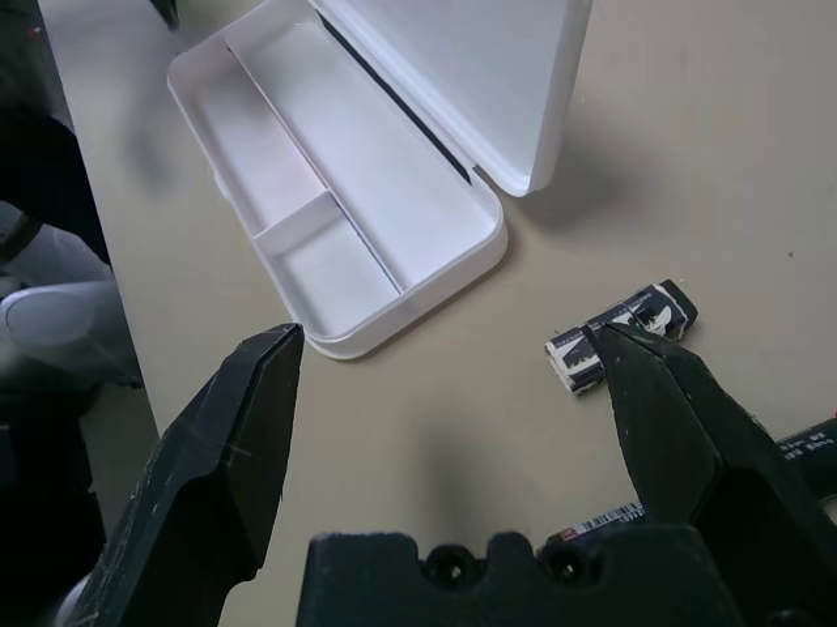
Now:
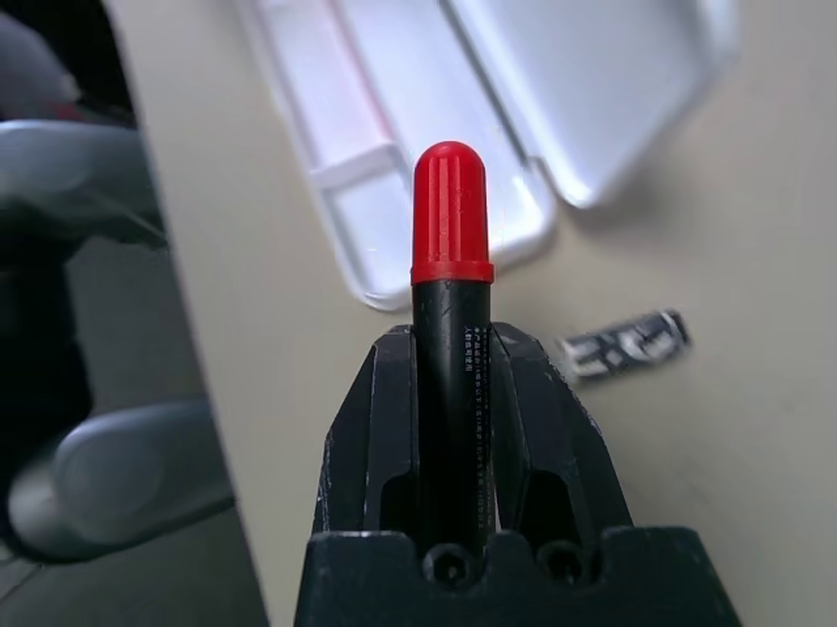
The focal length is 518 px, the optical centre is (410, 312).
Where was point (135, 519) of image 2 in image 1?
out of view
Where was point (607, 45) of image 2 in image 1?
[494, 22]
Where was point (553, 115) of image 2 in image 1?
[477, 119]
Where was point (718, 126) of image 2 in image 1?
[661, 97]
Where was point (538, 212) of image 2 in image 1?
[490, 218]
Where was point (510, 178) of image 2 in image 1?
[456, 197]
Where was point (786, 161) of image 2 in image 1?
[744, 108]
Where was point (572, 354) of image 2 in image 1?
[560, 354]
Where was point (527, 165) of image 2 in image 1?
[468, 177]
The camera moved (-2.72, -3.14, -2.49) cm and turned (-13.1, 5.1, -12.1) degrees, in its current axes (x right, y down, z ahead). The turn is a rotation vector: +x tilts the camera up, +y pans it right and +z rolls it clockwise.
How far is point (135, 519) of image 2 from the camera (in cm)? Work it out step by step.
Same point in image 1: out of view, so can't triangulate
Estimated depth ≈ 32.8 cm
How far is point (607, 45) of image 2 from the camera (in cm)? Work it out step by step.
Same point in image 1: (494, 22)
Lens distortion: small
Without the rotation = (494, 22) rotated by (13.1, -5.1, 12.1) degrees = (539, -127)
Shift in y = -127 - 45 = -172 px
Pixels from centre = -127 - 312 = -439 px
Depth = (focal length · move down - pixels from centre · move ahead) / shift = (518 · (-3.14) - (-439) · (-2.49)) / (-172) = (-1626.52 - 1093.11) / (-172) = -2719.63 / (-172) = 15.8 cm
